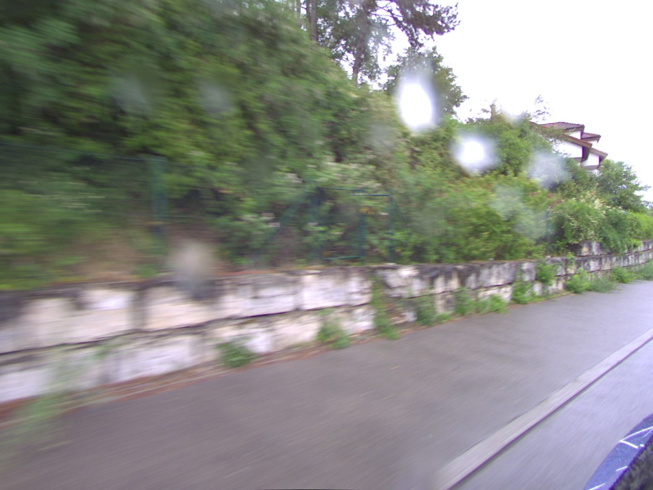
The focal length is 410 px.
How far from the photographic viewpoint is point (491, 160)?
17542 millimetres

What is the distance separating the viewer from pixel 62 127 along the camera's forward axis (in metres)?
4.95

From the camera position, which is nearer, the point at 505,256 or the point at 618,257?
the point at 505,256

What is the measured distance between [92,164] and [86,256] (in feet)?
5.40

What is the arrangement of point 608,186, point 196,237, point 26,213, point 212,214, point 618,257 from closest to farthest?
point 26,213
point 196,237
point 212,214
point 618,257
point 608,186

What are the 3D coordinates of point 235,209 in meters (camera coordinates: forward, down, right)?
(5.76, -0.49, -1.31)

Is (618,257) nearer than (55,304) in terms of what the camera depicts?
No

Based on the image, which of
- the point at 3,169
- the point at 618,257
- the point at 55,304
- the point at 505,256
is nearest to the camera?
the point at 55,304

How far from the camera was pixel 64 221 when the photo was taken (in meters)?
4.33

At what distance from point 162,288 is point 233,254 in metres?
1.67

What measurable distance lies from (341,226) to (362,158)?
6.93 feet

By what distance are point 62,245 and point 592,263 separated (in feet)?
46.9

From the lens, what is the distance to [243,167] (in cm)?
636

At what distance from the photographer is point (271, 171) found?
6.58 meters

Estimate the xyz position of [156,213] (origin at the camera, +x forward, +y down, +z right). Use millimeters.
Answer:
(5103, -391, -2178)

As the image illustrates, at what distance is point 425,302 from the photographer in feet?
22.4

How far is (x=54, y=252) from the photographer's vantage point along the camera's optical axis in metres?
4.06

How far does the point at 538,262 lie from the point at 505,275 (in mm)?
1871

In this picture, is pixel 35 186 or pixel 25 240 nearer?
pixel 25 240

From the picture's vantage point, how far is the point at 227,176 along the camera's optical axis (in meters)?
5.50

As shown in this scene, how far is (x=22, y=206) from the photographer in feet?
12.3

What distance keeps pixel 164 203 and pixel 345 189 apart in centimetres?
297

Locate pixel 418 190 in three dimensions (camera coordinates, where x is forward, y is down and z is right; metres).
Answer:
(8.21, -1.04, 1.84)
